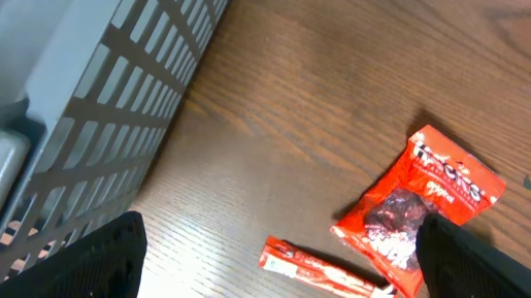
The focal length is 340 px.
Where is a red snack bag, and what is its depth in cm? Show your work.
Pixel: (437, 180)
Opposite edges: (372, 262), (467, 152)
Apparent size = √((467 − 372)² + (262 − 152)²) = 145 px
Real size ≈ 15.4 cm
Depth = focal length × real size / apparent size = 340 × 15.4 / 145 = 36.1 cm
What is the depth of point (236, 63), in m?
0.389
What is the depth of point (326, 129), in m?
0.383
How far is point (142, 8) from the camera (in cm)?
16.9
